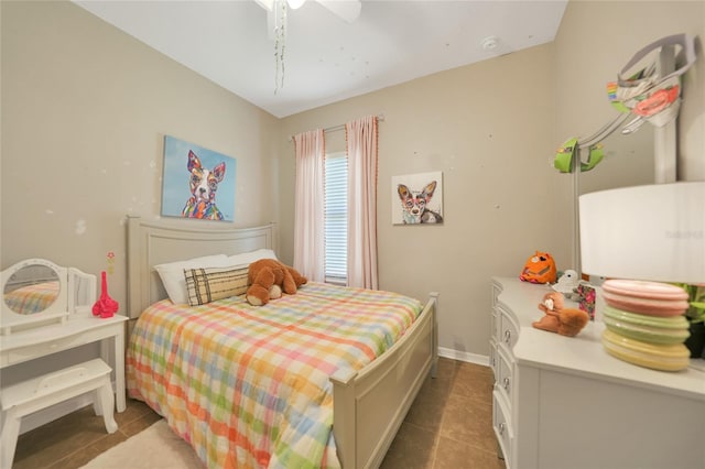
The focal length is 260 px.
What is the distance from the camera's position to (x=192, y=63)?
242cm

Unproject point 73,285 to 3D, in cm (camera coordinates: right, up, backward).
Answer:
(-179, -33, -164)

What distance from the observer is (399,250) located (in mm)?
2771

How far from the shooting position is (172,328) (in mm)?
1666

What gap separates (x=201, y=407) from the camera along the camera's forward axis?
136 cm

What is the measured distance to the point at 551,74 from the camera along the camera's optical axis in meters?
2.14

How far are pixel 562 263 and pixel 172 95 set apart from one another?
3.66 m

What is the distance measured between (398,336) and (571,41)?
2.30 meters

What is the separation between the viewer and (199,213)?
2.56m

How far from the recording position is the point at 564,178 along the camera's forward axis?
6.20 ft

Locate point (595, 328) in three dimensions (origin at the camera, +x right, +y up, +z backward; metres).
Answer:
(0.93, -0.36, -0.98)

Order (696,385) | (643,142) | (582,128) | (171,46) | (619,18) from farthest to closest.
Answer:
1. (171,46)
2. (582,128)
3. (619,18)
4. (643,142)
5. (696,385)

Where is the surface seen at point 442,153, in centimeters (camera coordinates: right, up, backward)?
(89, 81, -255)

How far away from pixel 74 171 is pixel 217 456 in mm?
2057

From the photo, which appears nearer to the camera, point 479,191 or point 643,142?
point 643,142

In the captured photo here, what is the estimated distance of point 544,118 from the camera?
7.13ft

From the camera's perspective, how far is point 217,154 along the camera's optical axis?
269cm

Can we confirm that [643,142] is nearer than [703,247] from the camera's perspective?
No

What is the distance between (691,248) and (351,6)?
1.86m

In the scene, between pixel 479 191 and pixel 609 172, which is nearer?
pixel 609 172

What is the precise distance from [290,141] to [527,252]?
300 centimetres

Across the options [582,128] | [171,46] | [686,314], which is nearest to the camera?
[686,314]

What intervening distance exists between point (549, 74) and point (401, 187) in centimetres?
152
